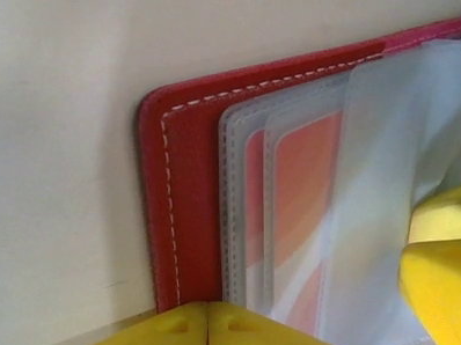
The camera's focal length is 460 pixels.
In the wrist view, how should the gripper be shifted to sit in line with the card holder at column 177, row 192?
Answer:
0.6 centimeters to the left and 3.2 centimeters up
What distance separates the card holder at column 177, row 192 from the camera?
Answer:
7.9 centimeters
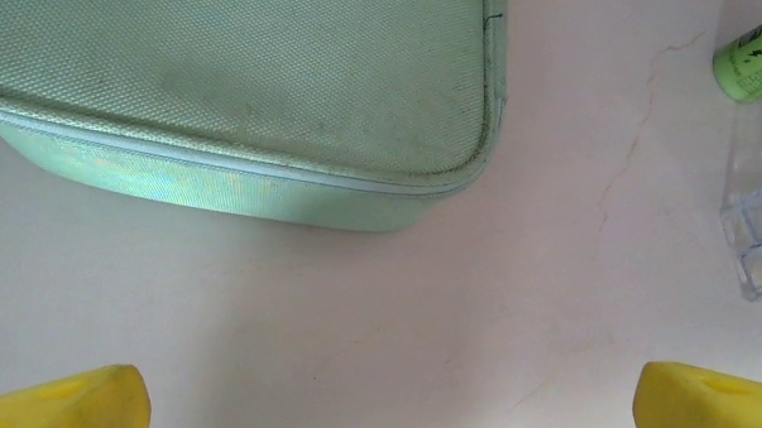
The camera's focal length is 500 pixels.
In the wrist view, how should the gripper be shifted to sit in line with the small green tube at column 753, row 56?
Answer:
26.5 centimeters to the right and 1.5 centimeters up
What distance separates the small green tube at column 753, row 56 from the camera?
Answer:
35.6 centimeters
